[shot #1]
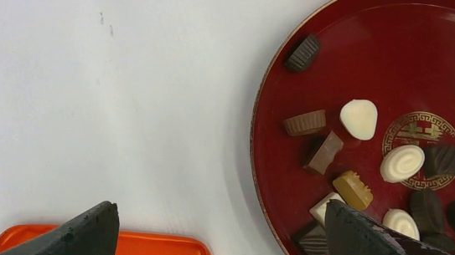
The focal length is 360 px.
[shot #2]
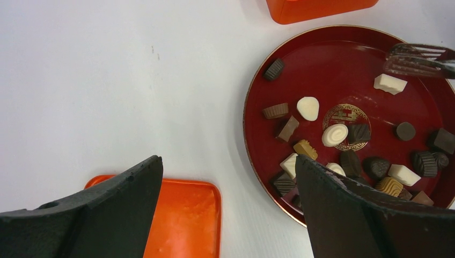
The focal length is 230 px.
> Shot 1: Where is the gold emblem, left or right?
right
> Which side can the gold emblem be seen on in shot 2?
right
